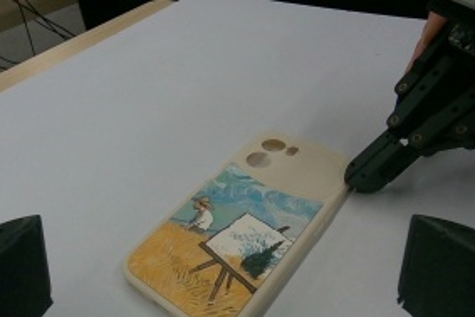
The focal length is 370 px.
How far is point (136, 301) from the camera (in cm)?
20.5
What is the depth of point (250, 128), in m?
0.32
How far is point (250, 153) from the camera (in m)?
0.28
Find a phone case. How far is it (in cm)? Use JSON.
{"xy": [214, 264], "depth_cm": 20.7}
